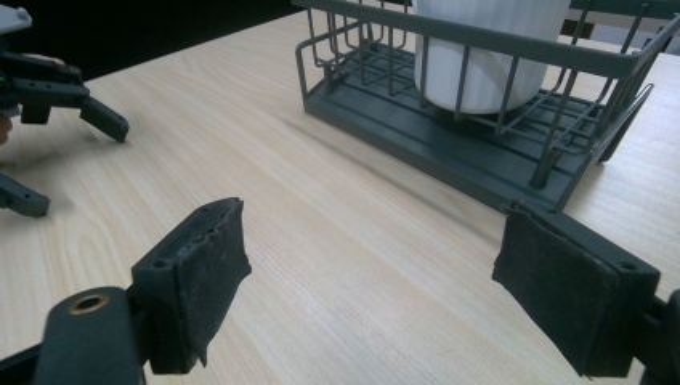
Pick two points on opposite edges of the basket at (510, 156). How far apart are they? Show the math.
Actual size ~ 24.2 cm
Opposite edges: (303, 105), (642, 105)
Apparent size = 642 - 303 = 339 px
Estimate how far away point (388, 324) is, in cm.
17.2
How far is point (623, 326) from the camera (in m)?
0.064
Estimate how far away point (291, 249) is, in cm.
21.1
